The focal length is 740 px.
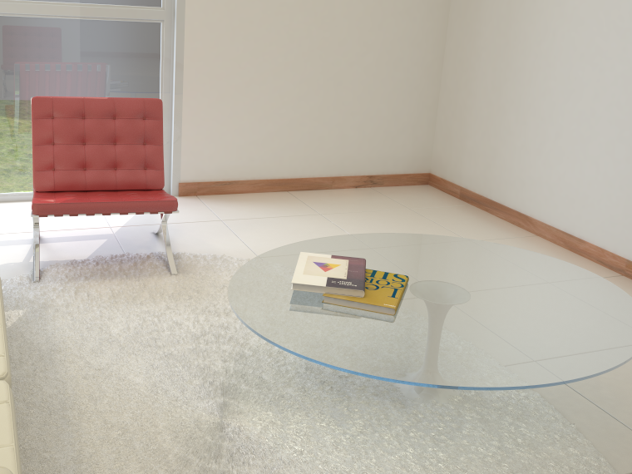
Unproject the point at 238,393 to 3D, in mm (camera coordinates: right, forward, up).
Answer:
(-284, 2703, -568)

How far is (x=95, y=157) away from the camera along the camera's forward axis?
3882 mm

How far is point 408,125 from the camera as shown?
571 cm

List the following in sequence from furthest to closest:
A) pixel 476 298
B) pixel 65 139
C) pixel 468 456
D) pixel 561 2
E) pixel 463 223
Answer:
pixel 463 223
pixel 561 2
pixel 65 139
pixel 476 298
pixel 468 456

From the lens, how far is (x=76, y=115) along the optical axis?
3.84m

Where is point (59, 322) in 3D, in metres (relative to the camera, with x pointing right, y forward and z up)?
(-1.10, 3.11, -0.36)

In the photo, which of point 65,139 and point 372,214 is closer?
point 65,139

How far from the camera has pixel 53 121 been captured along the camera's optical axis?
3.81 meters

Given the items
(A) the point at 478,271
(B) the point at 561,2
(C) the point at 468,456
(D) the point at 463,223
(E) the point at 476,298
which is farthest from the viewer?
(D) the point at 463,223

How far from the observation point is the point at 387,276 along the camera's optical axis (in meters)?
2.78

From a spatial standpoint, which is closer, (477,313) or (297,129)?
(477,313)

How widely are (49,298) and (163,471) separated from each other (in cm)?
139

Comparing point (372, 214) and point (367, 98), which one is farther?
point (367, 98)

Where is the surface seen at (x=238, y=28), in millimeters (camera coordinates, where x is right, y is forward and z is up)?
(-525, 4895, 1411)

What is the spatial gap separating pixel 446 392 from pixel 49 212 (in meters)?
1.96

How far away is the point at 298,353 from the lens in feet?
7.22

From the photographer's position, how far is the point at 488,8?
5140mm

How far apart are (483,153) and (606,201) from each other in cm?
115

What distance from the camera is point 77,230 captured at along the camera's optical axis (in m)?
4.26

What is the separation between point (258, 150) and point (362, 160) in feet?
2.83

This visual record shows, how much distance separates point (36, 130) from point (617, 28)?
3.25 m

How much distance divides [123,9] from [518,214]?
2.93 m

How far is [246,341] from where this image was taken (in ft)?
10.2
